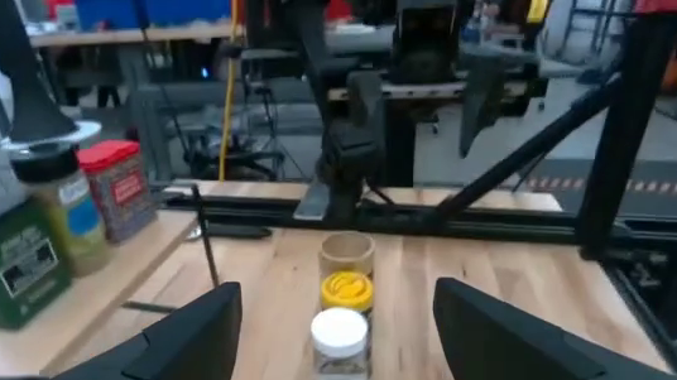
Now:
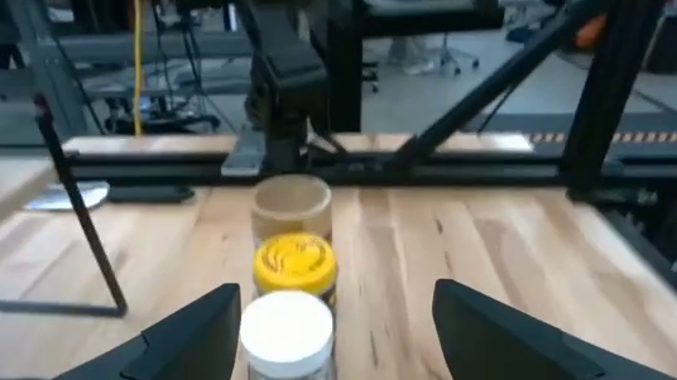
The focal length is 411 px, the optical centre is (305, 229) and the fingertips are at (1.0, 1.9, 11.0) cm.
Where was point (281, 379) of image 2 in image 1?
[334, 358]
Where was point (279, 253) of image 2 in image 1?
[337, 283]
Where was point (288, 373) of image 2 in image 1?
[339, 354]
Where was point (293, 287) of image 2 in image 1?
[344, 306]
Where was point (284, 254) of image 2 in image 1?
[340, 284]
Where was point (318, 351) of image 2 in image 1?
[357, 345]
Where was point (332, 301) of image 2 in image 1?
[370, 316]
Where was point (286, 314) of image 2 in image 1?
[338, 321]
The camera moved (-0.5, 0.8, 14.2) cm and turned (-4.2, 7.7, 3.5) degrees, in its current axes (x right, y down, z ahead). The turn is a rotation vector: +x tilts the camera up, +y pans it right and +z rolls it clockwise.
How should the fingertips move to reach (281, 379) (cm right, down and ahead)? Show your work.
Same point in image 1: (334, 358)
Lens distortion: small
With the camera's turn undone = (334, 358) rotated by (4.2, -7.7, -3.5) degrees = (285, 325)
Disparity in y = 325 - 379 = -54 px
Pixels from centre = 325 - 229 = 96 px
Depth = (focal length * move down - pixels from centre * move ahead) / disparity = (411 * 0.8 - 96 * 14.2) / (-54) = (328.8 - 1363.2) / (-54) = -1034.4 / (-54) = 19.2 cm
Right of the camera = (x - centre x) * depth / focal length = (281 - 305) * 19.2 / 411 = -1.1 cm
Down from the camera = (y - centre y) * depth / focal length = (379 - 229) * 19.2 / 411 = 7.0 cm
From the fingertips = (right, down, depth) - fingertips = (-1.1, 7.0, 19.2) - (1.0, 1.9, 11.0) = (-2.1, 5.1, 8.2) cm
Would the fingertips close on that exact spot? no
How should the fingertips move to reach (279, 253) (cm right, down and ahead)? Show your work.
Same point in image 1: (337, 283)
Lens distortion: small
With the camera's turn undone = (337, 283) rotated by (4.2, -7.7, -3.5) degrees = (284, 252)
Disparity in x = 284 - 279 = 5 px, too small to triangulate
Depth by eye ≈ 24.5 cm
Right of the camera = (x - centre x) * depth / focal length = (279 - 305) * 24.5 / 411 = -1.5 cm
Down from the camera = (y - centre y) * depth / focal length = (253 - 229) * 24.5 / 411 = 1.4 cm
From the fingertips = (right, down, depth) - fingertips = (-1.5, 1.4, 24.5) - (1.0, 1.9, 11.0) = (-2.5, -0.5, 13.5) cm
Would the fingertips close on that exact spot? no
